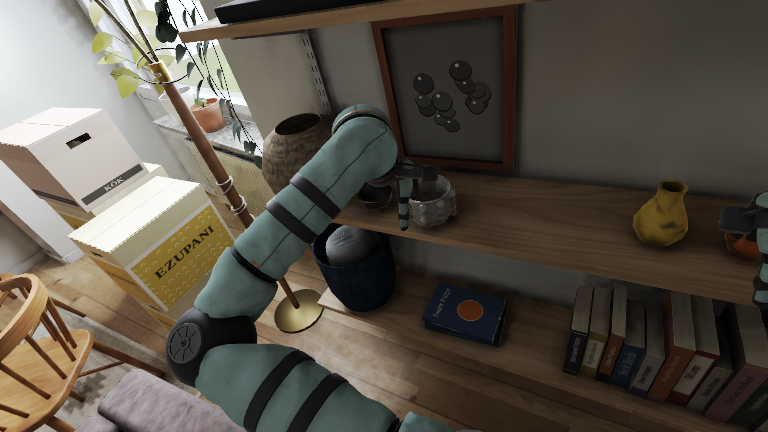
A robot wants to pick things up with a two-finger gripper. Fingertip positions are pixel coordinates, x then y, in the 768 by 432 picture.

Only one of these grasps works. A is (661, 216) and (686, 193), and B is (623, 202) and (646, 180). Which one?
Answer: A

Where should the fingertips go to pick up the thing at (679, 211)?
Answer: [[638, 202], [696, 200]]

